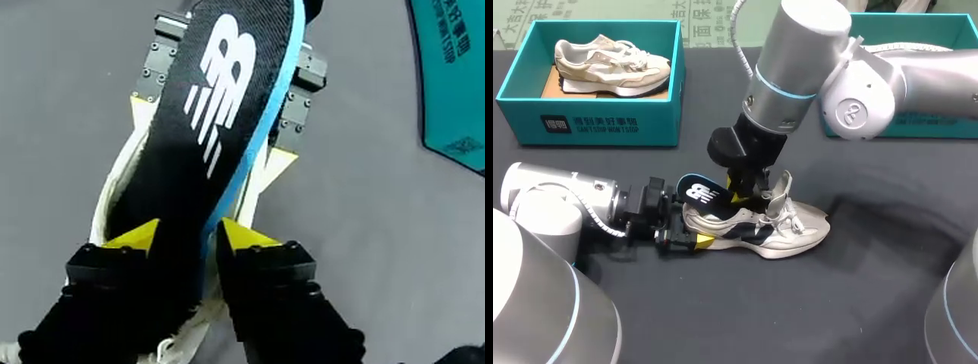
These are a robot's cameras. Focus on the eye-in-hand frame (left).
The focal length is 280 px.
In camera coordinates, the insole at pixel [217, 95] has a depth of ten centimetres.
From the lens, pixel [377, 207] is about twenty-five centimetres away.
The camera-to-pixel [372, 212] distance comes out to twenty-five centimetres.
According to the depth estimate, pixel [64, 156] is twenty centimetres from the camera.
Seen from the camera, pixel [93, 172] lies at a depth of twenty-one centimetres.
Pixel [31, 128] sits twenty centimetres from the camera.
